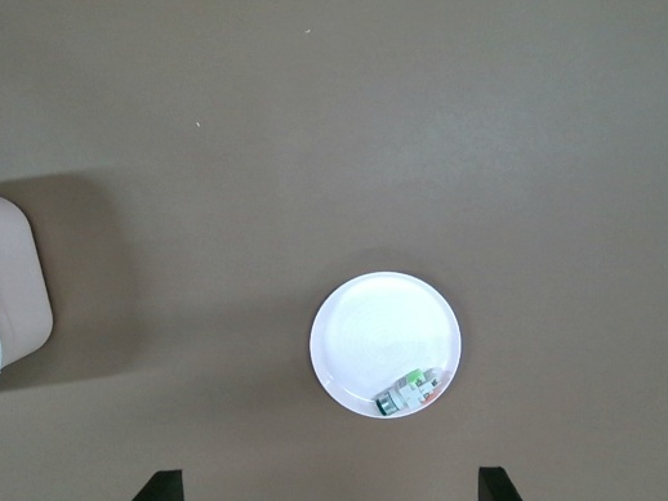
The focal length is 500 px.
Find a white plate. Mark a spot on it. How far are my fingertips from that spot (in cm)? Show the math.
Where the fingertips would meet: pixel (330, 478), depth ~ 16.4 cm
White plate: pixel (384, 326), depth ~ 62.1 cm
Forward = object depth - fingertip depth = 62.1 - 16.4 = 45.7 cm
Right of the fingertips ~ 3.7 cm
Down from the fingertips ~ -2.3 cm
Total distance = sqrt(forward**2 + right**2 + down**2) = sqrt(45.7**2 + 3.7**2 + (-2.3)**2) = 45.9 cm
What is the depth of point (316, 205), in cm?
60.3
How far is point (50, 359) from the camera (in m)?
0.64
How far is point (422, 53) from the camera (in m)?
0.57
